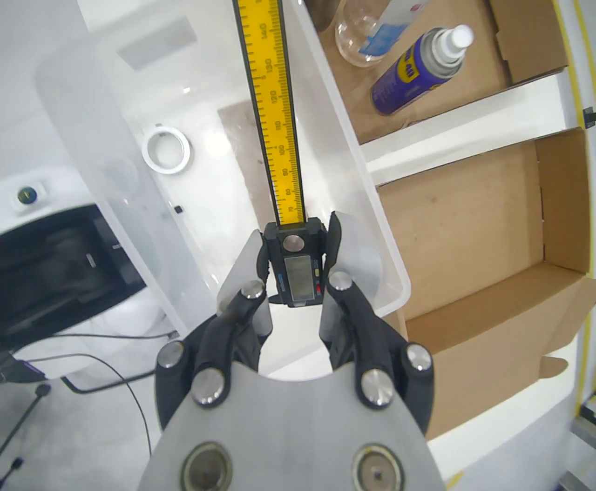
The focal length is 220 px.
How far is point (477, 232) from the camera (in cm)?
31.6
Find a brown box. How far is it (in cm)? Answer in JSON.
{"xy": [491, 232], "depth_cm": 32.0}
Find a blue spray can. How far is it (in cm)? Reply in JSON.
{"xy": [433, 60], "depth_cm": 17.1}
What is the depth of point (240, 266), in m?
0.10
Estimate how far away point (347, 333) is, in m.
0.07
